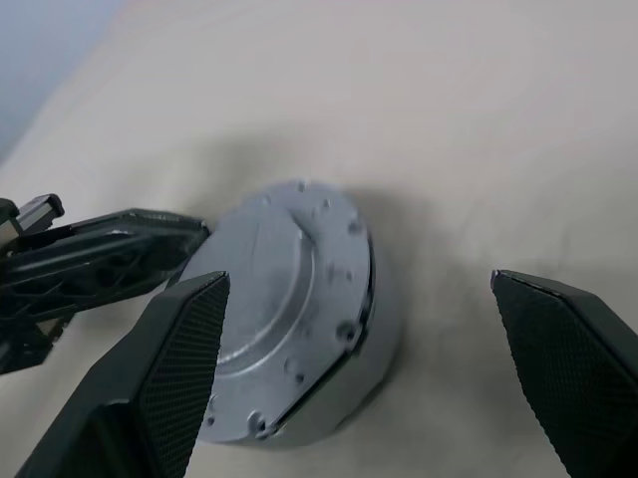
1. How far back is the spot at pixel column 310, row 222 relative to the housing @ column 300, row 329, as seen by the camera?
2.2 cm.
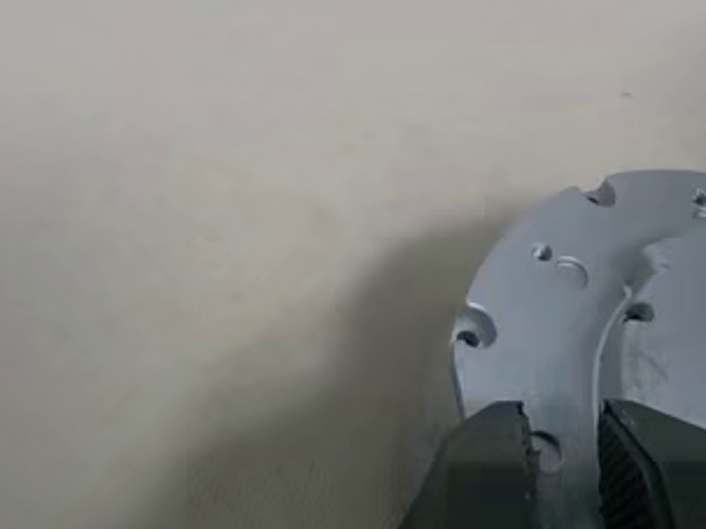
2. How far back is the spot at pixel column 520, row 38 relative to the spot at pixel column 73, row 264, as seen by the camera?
6.3 cm.
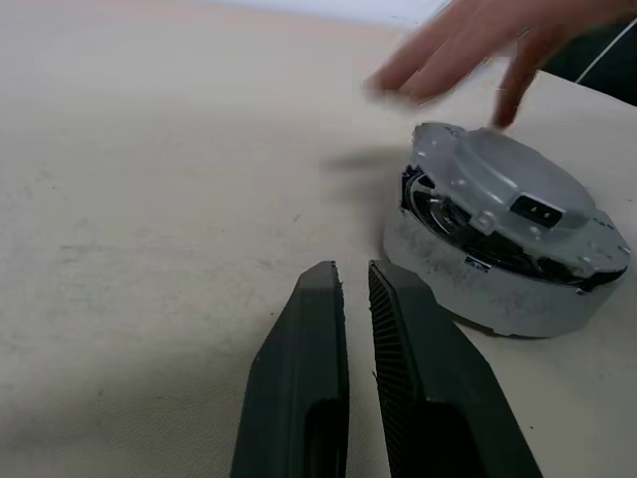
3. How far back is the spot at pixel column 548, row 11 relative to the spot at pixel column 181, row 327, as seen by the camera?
2.6 cm.
